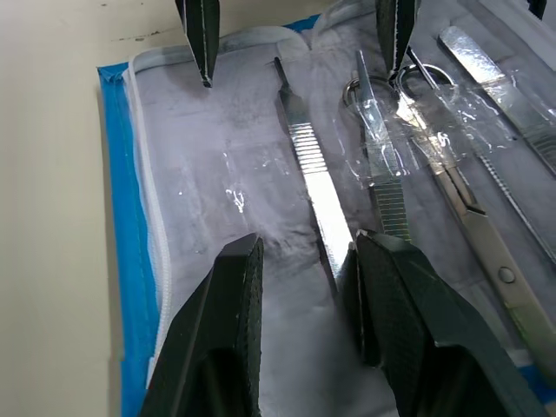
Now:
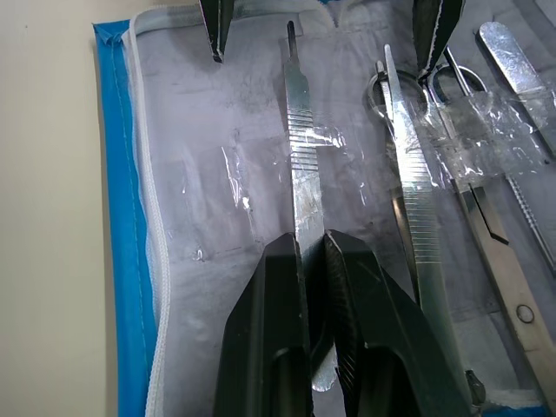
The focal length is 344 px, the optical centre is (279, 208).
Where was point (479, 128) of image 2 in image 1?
[448, 116]
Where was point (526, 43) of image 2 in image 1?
[483, 40]
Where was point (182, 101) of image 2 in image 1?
[178, 122]
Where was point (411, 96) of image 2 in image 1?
[383, 97]
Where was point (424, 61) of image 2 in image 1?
[390, 63]
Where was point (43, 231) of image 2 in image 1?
[57, 245]
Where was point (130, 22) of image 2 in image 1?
[129, 63]
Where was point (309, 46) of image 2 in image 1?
[287, 68]
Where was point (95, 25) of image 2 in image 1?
[99, 68]
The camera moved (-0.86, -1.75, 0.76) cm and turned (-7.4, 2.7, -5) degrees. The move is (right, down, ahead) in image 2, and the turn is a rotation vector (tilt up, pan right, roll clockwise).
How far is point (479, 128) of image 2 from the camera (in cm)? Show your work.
Match in image 1: (448, 116)
Lens distortion: small
Without the rotation = (448, 116) rotated by (7.4, -2.7, 5) degrees = (444, 84)
Parallax in y = 84 - 128 = -44 px
Pixels from centre = 84 - 208 = -124 px
Depth = (focal length · move down - pixels from centre · move ahead) / parallax = (344 · (-1.75) - (-124) · 0.76) / (-44) = (-602 - (-94.24)) / (-44) = -507.76 / (-44) = 11.5 cm
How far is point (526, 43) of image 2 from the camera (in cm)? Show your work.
Match in image 1: (483, 40)
Lens distortion: small
Without the rotation = (483, 40) rotated by (7.4, -2.7, 5) degrees = (491, 6)
Parallax in y = 6 - 43 = -37 px
Pixels from centre = 6 - 208 = -202 px
Depth = (focal length · move down - pixels from centre · move ahead) / parallax = (344 · (-1.75) - (-202) · 0.76) / (-37) = (-602 - (-153.52)) / (-37) = -448.48 / (-37) = 12.1 cm
